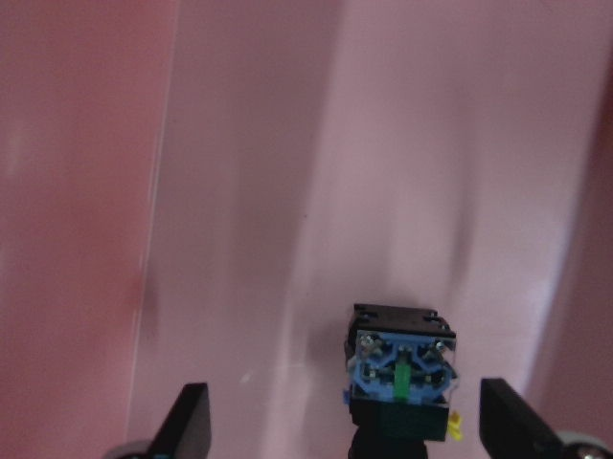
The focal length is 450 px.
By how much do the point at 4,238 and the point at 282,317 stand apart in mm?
100

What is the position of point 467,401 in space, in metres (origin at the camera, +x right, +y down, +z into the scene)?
(0.064, 0.068, 0.177)

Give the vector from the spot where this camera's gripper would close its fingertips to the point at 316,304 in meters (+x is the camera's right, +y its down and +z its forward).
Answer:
(-0.009, -0.029, 0.013)

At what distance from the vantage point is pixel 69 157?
0.386 feet

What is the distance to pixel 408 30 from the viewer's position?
0.158 metres

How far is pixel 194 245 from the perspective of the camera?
0.561 ft

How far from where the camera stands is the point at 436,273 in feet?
0.558

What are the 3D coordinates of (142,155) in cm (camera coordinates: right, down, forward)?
(-5.9, -2.7, 15.7)

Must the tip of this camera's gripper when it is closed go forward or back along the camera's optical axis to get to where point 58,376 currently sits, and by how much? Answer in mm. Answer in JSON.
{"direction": "back", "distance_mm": 29}

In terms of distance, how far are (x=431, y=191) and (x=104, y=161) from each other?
0.368 feet

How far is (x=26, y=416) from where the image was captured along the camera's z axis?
0.391 feet

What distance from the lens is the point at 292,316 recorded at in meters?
0.174

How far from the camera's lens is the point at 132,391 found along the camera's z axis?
18.1cm

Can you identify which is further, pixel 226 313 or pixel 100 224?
pixel 226 313

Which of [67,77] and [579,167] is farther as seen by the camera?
[579,167]

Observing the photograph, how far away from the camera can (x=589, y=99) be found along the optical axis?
6.26 inches

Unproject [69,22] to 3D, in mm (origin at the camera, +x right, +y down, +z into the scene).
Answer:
(-58, -51, 108)

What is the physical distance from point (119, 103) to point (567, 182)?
0.157m

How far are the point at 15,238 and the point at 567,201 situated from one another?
176 millimetres

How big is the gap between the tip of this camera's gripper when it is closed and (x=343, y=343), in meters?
0.020

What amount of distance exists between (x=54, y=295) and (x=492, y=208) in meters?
0.148

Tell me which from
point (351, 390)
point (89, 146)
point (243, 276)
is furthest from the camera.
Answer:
point (243, 276)

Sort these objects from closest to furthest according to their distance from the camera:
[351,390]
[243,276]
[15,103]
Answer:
[15,103]
[351,390]
[243,276]

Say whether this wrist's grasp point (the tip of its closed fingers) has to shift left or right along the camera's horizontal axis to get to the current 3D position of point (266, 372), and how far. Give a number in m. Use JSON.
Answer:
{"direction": "left", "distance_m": 0.029}

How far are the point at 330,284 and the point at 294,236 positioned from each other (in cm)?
2.3

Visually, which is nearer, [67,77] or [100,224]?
[67,77]

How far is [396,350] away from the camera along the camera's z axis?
0.147 meters
